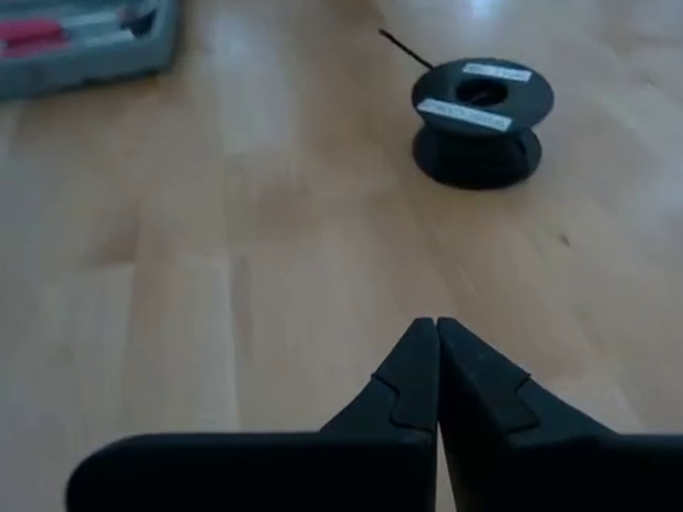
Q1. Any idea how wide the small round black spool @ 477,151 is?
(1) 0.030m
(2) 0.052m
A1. (2) 0.052m

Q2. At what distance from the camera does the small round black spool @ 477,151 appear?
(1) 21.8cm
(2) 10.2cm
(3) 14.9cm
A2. (1) 21.8cm

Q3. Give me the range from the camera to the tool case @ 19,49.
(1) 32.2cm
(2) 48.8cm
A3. (1) 32.2cm

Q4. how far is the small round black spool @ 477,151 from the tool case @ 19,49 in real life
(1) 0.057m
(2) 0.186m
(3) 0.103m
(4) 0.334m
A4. (4) 0.334m

